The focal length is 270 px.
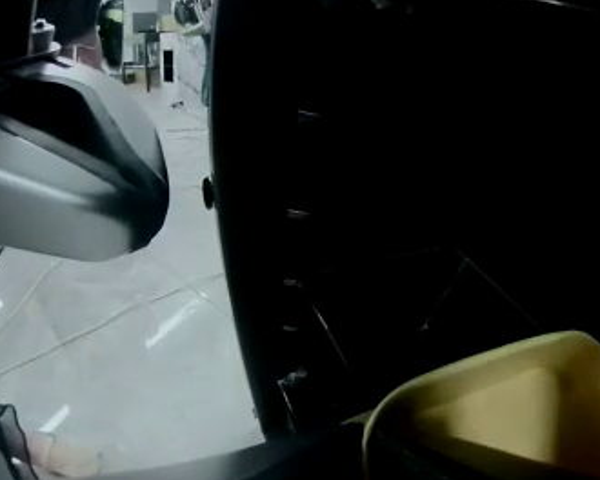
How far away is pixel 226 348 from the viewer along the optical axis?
2.133ft

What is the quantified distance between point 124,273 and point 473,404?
0.972 m

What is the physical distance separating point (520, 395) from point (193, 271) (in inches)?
34.44

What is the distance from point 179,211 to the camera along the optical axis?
111.5cm

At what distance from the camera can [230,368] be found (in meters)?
0.610

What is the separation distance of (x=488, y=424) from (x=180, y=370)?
668 millimetres

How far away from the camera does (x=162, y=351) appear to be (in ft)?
2.082

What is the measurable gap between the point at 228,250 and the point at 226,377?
50.2 centimetres

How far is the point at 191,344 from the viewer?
2.146ft

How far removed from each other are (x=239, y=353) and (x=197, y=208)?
691 millimetres

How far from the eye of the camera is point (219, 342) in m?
0.662

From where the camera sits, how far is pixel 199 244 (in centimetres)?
95.7

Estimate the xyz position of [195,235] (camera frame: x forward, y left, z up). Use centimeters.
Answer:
(99.6, 36.8, 2.3)

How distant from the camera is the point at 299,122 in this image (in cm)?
16.5

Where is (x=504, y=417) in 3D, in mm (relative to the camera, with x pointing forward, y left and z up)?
(88, -95, -83)

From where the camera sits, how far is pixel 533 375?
0.092m

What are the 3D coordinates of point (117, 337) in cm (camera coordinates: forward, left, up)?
(65.7, 48.5, -22.4)

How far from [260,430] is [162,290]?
49.0 centimetres
